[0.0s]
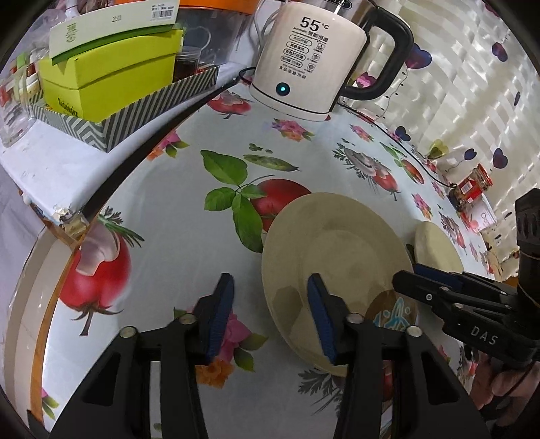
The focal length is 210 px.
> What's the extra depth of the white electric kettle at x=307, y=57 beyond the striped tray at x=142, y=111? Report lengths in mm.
36
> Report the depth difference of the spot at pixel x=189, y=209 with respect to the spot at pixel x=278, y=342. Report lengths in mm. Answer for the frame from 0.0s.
29
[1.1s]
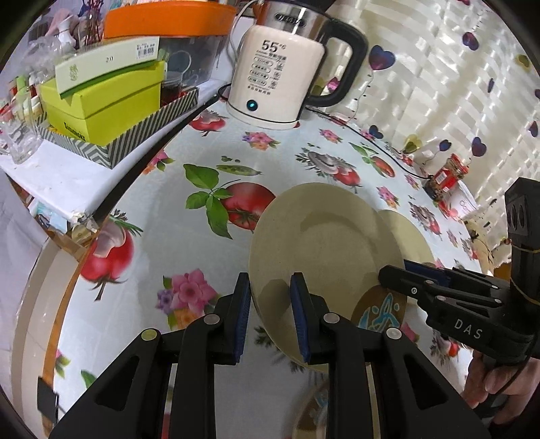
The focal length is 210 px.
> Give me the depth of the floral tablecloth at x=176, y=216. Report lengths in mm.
193
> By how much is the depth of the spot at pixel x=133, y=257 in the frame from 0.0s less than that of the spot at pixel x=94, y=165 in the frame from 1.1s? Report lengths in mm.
80
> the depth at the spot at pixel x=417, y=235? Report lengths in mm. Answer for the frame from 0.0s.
197
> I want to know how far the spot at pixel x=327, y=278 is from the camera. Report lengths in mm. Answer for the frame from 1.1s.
150
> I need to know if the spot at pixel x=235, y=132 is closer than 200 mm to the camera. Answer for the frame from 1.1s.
no
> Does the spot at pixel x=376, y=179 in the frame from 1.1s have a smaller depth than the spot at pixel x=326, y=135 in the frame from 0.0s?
no
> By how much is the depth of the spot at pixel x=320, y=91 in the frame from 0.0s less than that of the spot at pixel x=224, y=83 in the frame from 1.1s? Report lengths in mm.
186
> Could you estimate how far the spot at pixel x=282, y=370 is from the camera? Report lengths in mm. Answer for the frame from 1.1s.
143
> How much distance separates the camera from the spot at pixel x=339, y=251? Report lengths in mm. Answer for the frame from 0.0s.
160
